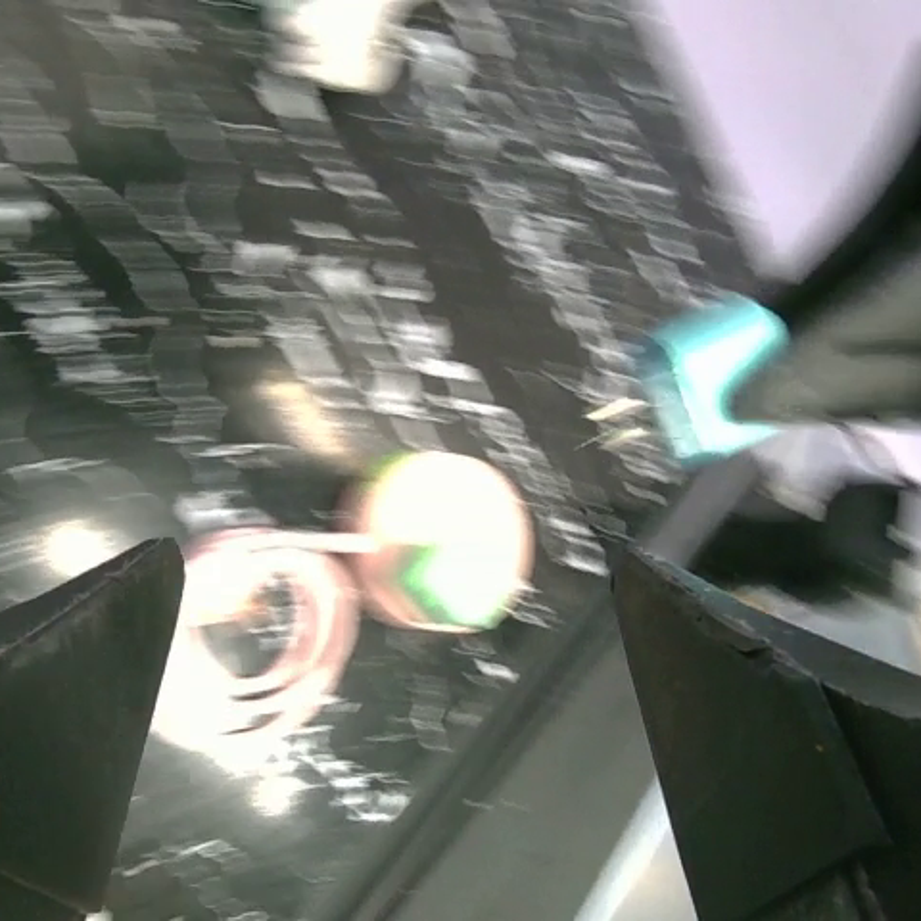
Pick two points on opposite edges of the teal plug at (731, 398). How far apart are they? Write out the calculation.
True size ≈ 4.7 cm
Edge pixels: (696, 313), (751, 446)
Apparent size = √((751 − 696)² + (446 − 313)²) = 144 px
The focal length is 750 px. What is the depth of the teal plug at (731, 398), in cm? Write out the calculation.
Depth = focal length × true size / apparent size = 750 × 4.7 / 144 = 24.5 cm
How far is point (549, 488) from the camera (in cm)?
50.8
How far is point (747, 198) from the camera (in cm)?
69.4
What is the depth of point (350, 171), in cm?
45.1
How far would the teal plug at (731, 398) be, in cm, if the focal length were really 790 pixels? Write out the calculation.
Depth = focal length × true size / apparent size = 790 × 4.7 / 144 = 25.8 cm
